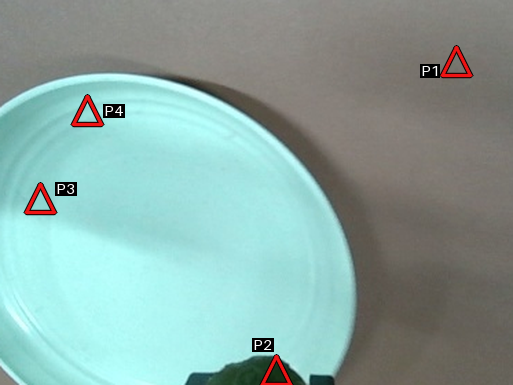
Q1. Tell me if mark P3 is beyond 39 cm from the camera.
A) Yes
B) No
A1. B

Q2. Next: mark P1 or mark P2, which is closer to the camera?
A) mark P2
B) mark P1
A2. A

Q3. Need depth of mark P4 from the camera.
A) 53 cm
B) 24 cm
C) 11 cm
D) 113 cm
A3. B

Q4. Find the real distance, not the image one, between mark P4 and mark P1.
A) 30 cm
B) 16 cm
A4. B

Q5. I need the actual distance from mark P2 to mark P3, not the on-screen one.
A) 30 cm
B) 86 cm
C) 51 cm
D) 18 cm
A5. D

